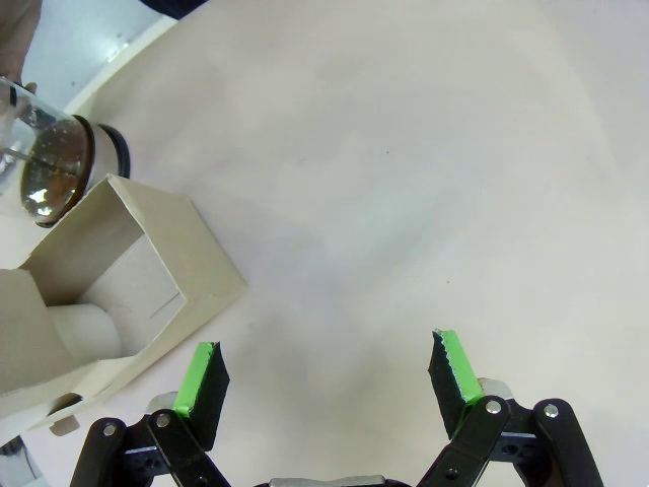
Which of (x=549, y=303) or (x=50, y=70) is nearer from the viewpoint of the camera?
(x=549, y=303)

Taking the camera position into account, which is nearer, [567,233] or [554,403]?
[554,403]

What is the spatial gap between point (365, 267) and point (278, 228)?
0.212ft

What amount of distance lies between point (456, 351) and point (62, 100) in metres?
1.999

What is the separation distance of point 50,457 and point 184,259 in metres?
0.321

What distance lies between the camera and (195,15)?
0.277 m

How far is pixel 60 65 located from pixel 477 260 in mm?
2160

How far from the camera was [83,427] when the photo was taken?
0.263 meters

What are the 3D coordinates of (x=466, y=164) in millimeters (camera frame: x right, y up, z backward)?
(97, 57, -234)

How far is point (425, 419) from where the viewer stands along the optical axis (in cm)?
22.5

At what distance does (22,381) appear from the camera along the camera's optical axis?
0.124 meters

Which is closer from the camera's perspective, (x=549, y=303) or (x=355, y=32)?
(x=549, y=303)

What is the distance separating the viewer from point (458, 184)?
0.234 meters

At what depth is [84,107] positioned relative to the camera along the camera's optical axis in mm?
288

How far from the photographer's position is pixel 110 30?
1380 mm

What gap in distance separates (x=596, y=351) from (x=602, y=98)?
0.199m

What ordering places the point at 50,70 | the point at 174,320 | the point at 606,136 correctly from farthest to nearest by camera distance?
the point at 50,70 > the point at 606,136 > the point at 174,320

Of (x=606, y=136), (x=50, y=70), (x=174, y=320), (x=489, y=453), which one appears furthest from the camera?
(x=50, y=70)

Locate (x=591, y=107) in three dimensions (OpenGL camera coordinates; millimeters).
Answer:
(212, 112, -221)

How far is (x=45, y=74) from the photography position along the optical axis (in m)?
1.442

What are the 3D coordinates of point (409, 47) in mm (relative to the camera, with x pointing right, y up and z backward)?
(64, 153, -246)

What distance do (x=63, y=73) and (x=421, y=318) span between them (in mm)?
2073

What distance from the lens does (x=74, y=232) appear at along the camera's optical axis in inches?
7.53
